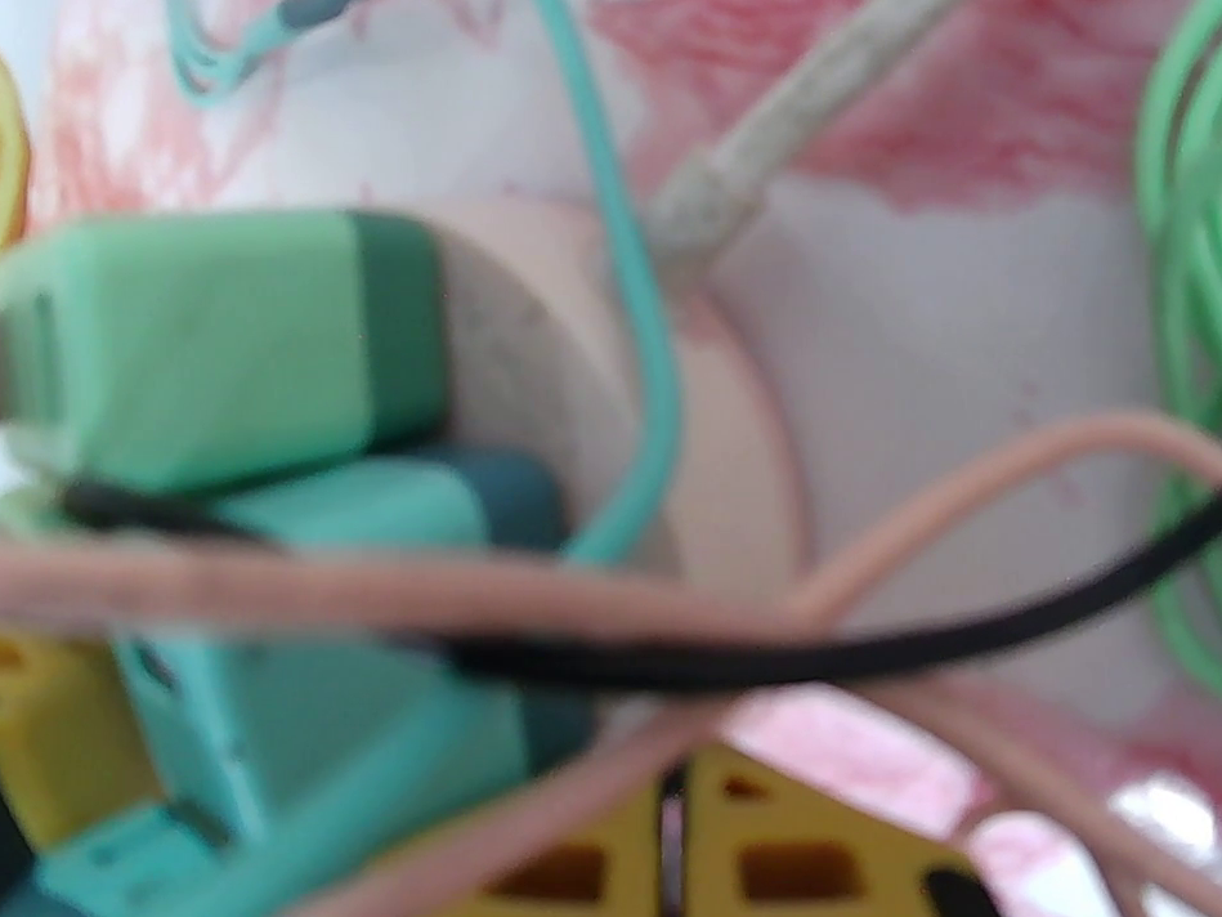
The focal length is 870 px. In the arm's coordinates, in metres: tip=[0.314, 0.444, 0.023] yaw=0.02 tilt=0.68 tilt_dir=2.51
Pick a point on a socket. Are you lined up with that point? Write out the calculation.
Socket: pixel (524, 320)
Going straight down, the gripper lands at: (804, 701)
Error right in the image ~ -0.019 m
Error up in the image ~ 0.053 m
Image right, in the arm's axes = (cos(yaw), sin(yaw)) = (cos(0.02), sin(0.02)) = (1.000, 0.020)
Image up, in the arm's axes = (-sin(yaw), cos(yaw)) = (-0.020, 1.000)
Move = error right * image right + error up * image up = -0.019 * (1.000, 0.020) + 0.053 * (-0.020, 1.000) = (-0.020, 0.053) m
New position = tip + move = (0.314, 0.444) + (-0.020, 0.053) = (0.294, 0.497) m
Length of the move = sqrt((-0.020)**2 + 0.053**2) = 0.057 m
Lined up (within 0.02 m)? 0.057 >= 0.02, so no
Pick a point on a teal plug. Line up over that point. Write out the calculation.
Teal plug: pixel (331, 667)
Going straight down, the gripper lands at: (804, 701)
Error right in the image ~ -0.012 m
Error up in the image ~ 0.025 m
Image right, in the arm's axes = (cos(yaw), sin(yaw)) = (cos(0.02), sin(0.02)) = (1.000, 0.020)
Image up, in the arm's axes = (-sin(yaw), cos(yaw)) = (-0.020, 1.000)
Move = error right * image right + error up * image up = -0.012 * (1.000, 0.020) + 0.025 * (-0.020, 1.000) = (-0.013, 0.025) m
New position = tip + move = (0.314, 0.444) + (-0.013, 0.025) = (0.301, 0.469) m
Length of the move = sqrt((-0.013)**2 + 0.025**2) = 0.028 m
Lined up before moving (within 0.02 m)? 0.028 >= 0.02, so no
